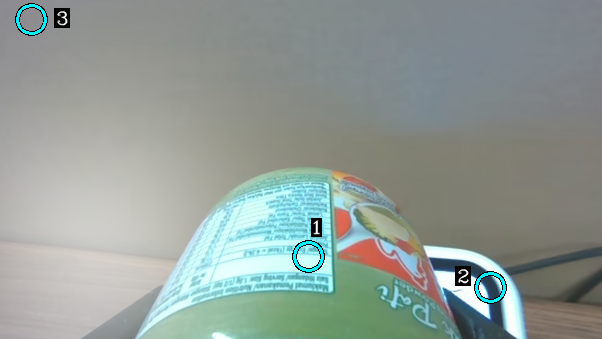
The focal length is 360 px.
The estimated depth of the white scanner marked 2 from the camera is 0.159m.
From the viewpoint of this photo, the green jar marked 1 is 0.066m away.
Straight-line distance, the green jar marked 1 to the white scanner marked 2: 0.132m.
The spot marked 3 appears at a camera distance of 0.237m.
